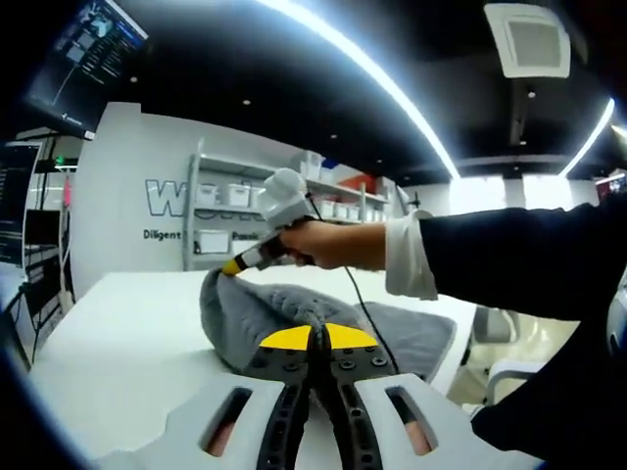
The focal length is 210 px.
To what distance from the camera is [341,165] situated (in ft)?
14.783

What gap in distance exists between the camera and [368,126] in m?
3.105

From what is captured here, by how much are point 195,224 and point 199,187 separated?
61.6cm

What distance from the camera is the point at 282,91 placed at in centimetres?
222.5

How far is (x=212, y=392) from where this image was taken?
49mm

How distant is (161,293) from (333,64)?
2.611 meters

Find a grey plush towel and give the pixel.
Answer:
(255, 308)

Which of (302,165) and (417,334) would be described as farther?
(302,165)

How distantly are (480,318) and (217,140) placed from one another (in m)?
3.491

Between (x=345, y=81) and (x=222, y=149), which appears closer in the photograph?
(x=345, y=81)

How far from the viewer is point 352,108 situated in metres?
2.646

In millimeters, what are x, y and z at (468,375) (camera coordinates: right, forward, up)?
(994, 842, -927)

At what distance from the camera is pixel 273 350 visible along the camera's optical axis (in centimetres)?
8.2

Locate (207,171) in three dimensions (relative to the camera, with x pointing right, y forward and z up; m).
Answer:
(-1.512, 2.467, 0.860)

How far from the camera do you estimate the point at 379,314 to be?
1.768 feet

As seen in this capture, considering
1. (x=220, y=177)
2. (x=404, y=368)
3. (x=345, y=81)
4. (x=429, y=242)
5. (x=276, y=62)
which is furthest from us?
(x=220, y=177)

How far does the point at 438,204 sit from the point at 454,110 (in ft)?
11.410

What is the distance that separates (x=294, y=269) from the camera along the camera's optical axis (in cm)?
130.1
